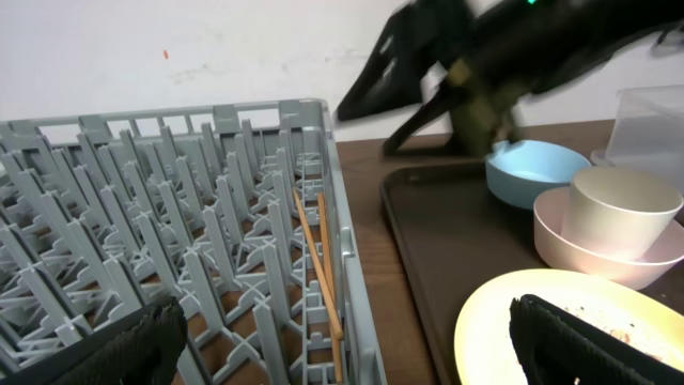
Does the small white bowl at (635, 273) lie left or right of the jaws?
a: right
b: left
a
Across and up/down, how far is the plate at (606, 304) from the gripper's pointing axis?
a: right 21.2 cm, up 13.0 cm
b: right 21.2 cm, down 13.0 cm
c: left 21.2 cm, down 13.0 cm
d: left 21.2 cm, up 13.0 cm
b
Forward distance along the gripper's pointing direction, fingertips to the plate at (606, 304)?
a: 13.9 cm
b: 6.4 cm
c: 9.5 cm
a
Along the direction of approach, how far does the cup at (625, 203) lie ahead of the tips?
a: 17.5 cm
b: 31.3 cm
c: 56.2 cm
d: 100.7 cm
a
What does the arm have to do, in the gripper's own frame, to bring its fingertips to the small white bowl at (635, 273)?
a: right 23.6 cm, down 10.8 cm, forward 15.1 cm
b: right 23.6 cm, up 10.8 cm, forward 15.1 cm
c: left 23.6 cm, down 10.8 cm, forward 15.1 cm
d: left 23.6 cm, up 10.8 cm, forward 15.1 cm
a
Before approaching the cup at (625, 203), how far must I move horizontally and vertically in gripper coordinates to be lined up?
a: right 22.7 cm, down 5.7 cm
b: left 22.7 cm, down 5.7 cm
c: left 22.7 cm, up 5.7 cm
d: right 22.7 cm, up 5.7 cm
a
